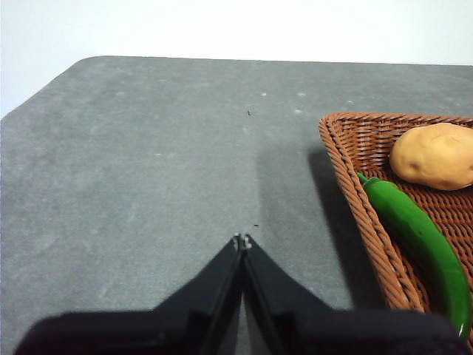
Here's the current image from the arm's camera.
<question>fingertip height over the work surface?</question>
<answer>11.2 cm</answer>
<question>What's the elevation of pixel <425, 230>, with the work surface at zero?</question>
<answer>4.1 cm</answer>
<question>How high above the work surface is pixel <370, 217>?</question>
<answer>5.9 cm</answer>
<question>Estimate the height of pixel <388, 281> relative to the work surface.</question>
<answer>5.5 cm</answer>
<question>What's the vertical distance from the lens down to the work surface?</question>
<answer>21.1 cm</answer>
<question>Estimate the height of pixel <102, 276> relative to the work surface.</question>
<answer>0.0 cm</answer>
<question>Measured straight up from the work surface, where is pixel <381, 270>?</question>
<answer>5.5 cm</answer>
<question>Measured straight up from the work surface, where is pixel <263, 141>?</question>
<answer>0.0 cm</answer>
